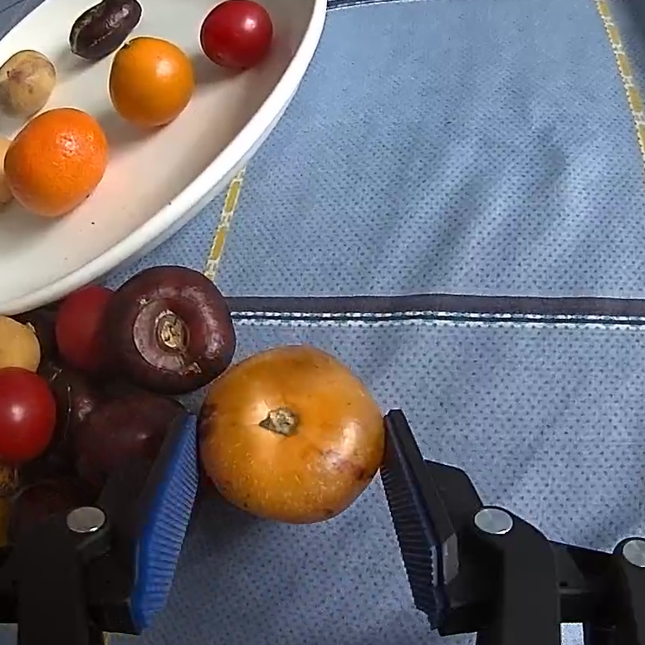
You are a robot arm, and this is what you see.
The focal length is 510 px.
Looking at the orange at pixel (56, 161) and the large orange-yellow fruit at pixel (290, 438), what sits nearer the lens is the large orange-yellow fruit.
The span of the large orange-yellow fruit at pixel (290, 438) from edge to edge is 4 cm.
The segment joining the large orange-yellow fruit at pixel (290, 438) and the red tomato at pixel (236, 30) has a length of 17 cm.
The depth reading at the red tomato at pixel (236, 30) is 19 cm.
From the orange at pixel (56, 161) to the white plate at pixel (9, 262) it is 6 cm.
